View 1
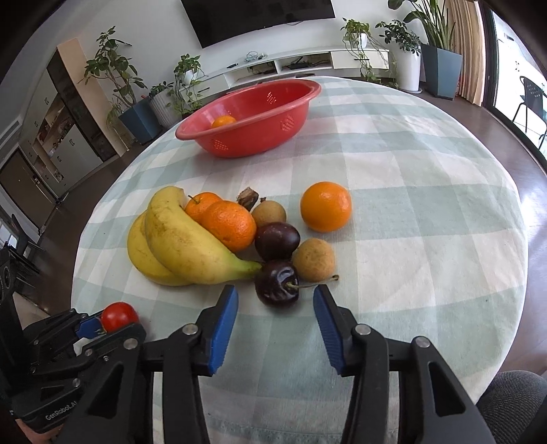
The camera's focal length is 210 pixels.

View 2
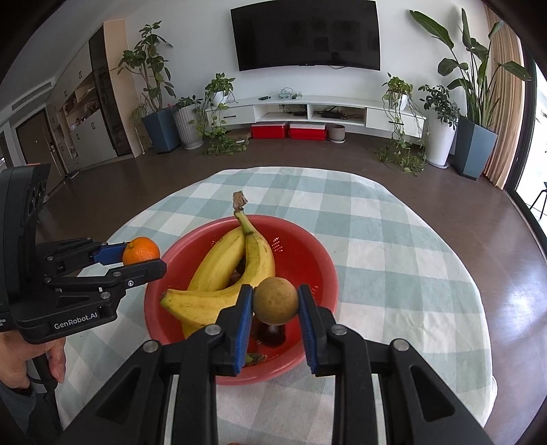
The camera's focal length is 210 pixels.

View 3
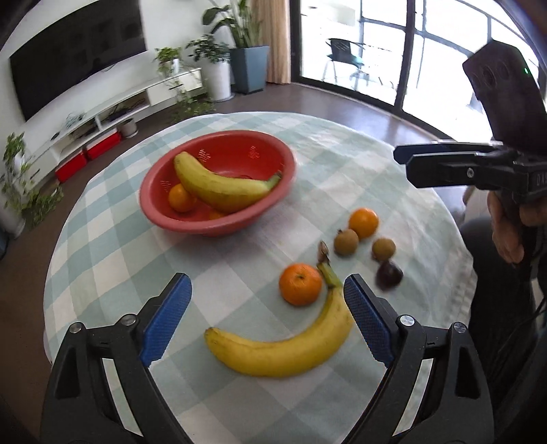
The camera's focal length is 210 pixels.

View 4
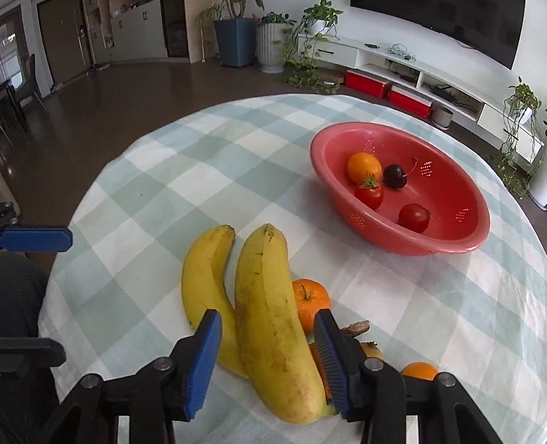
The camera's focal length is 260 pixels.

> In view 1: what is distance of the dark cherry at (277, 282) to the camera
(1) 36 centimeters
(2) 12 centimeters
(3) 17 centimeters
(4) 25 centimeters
2
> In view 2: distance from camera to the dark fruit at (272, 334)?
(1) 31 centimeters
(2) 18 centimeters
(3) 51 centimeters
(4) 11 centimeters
2
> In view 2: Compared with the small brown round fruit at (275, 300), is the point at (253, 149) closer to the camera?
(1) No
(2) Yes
1
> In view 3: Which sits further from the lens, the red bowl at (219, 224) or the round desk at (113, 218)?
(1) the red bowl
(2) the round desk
2
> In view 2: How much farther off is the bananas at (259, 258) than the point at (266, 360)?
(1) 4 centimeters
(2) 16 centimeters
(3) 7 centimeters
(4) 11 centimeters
3
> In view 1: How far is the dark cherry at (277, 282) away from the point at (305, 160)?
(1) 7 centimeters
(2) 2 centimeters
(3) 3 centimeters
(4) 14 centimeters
4
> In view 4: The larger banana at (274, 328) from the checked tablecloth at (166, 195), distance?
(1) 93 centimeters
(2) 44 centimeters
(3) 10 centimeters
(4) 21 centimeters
4
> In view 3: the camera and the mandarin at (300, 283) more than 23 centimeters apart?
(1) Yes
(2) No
2
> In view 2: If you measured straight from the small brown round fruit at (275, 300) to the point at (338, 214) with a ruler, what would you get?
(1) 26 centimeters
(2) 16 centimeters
1
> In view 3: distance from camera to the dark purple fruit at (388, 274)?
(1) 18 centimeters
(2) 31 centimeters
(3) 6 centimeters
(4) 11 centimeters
1
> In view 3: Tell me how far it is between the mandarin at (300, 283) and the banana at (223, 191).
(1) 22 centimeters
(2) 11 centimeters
2
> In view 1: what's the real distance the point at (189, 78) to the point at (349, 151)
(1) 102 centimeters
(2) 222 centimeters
2
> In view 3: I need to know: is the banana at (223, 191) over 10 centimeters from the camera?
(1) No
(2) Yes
2
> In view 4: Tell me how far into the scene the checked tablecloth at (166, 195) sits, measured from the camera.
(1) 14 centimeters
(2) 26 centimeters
2
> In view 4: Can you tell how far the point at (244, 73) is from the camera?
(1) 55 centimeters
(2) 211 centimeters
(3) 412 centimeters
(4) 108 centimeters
2
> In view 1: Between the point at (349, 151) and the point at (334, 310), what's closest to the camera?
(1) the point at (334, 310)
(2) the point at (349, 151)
1
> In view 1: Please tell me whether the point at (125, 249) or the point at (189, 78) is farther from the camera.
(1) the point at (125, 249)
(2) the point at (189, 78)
2
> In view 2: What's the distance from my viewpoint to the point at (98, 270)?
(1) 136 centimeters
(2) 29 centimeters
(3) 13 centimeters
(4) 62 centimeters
2
